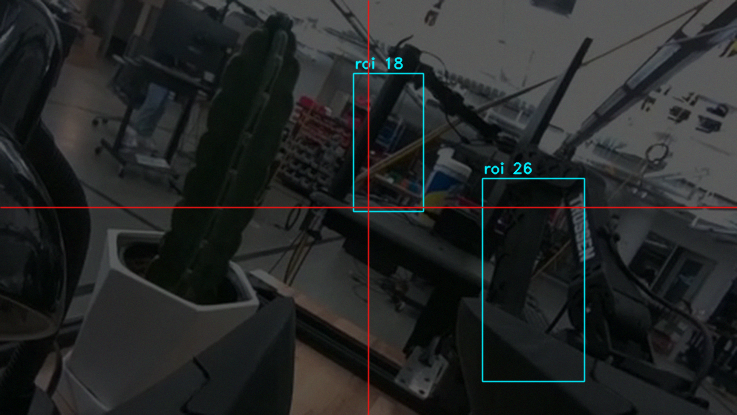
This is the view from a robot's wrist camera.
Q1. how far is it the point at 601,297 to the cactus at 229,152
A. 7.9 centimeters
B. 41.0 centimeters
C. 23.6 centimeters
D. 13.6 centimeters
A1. B.

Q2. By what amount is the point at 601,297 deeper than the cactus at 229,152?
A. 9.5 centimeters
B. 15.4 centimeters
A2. B.

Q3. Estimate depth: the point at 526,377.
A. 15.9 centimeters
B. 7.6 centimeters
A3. B.

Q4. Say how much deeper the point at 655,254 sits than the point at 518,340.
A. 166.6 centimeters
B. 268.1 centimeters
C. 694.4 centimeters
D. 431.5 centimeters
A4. D.

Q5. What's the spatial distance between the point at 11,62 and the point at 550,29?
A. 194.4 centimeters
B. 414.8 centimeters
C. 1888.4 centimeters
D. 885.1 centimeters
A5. B.

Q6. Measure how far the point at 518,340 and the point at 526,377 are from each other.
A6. 0.8 centimeters

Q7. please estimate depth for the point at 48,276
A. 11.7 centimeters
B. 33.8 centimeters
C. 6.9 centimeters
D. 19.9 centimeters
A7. D.

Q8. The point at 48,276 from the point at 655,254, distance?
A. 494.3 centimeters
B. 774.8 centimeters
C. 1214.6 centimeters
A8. A.

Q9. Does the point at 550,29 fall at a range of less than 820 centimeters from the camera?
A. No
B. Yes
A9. B.

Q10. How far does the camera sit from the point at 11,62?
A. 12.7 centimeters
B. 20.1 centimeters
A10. B.

